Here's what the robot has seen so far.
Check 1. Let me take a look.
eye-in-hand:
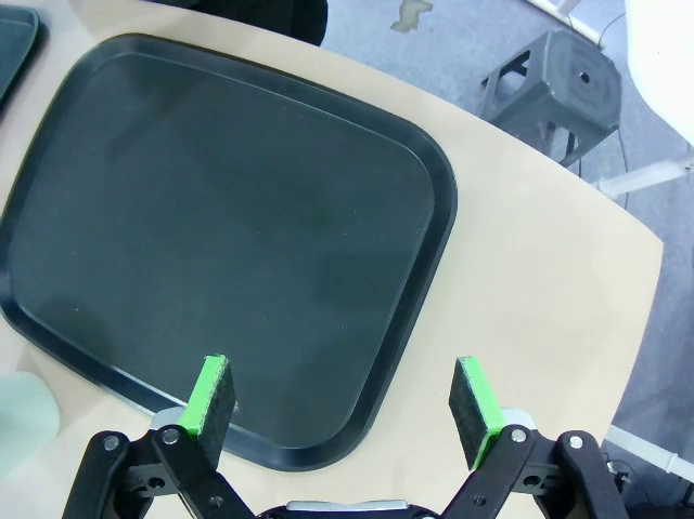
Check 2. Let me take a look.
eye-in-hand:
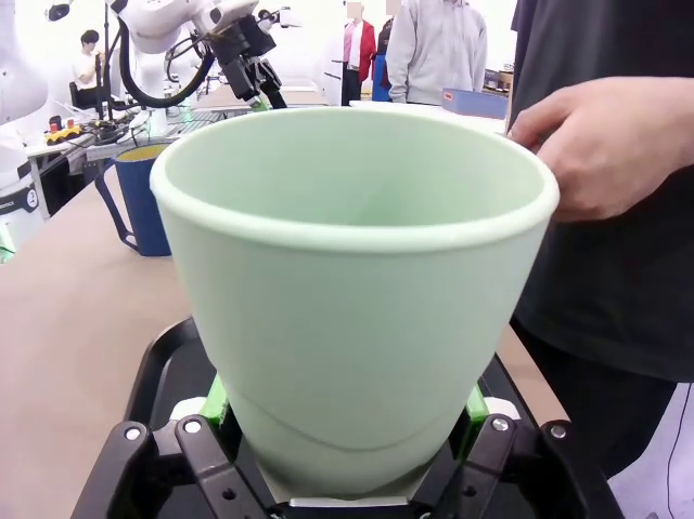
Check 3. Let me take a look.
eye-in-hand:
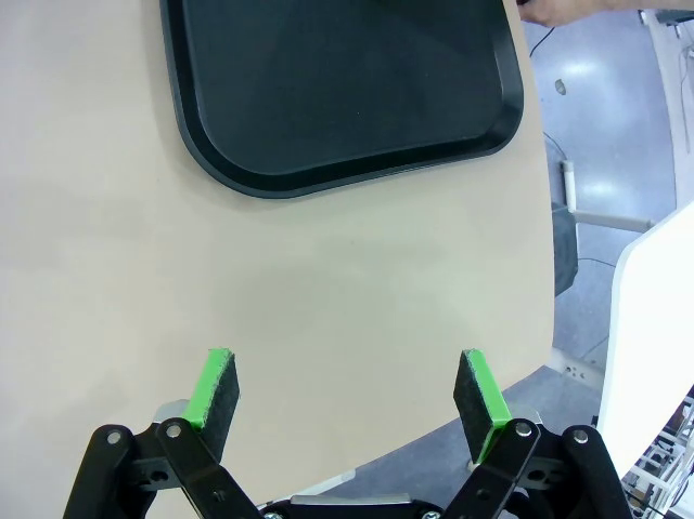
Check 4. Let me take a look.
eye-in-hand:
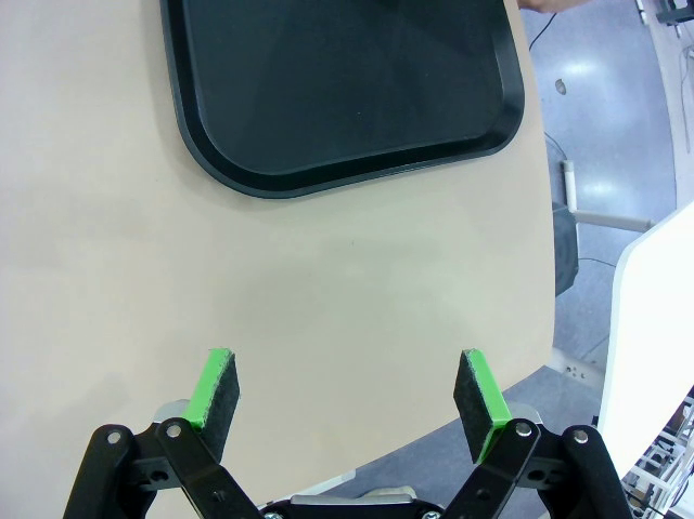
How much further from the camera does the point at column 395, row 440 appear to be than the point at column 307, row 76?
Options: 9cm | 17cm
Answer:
9cm
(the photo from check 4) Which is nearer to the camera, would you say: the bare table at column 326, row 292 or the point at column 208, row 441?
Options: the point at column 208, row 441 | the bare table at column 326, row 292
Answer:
the point at column 208, row 441
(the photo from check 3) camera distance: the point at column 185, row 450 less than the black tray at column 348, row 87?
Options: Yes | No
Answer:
Yes
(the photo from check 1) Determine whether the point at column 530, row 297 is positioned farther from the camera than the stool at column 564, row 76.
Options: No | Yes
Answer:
No
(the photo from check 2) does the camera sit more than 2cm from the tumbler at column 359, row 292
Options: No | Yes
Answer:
Yes
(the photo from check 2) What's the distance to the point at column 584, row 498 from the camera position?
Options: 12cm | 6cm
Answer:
6cm
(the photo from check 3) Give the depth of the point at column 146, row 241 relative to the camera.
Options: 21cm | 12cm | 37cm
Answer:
21cm
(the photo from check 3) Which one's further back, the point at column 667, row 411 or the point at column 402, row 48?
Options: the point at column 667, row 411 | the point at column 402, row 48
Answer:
the point at column 667, row 411
